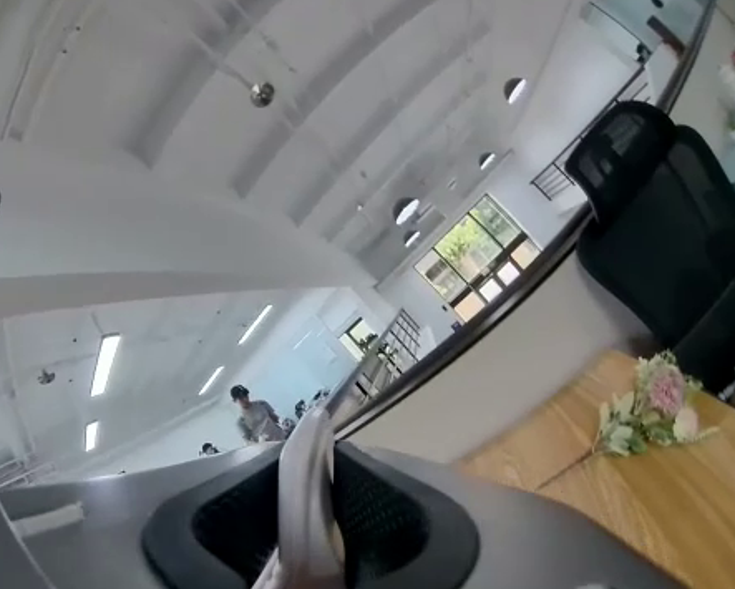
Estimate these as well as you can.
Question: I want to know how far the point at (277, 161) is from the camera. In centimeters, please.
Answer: Around 320.1 cm.

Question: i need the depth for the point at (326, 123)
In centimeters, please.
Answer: 334.4 cm or so.

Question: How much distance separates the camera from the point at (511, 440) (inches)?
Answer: Looks like 21.0 in.

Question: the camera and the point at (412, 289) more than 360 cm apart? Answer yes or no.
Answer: Yes

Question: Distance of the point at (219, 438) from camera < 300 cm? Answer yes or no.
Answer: No

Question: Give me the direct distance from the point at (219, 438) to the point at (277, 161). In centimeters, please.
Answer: Best guess: 664.3 cm.

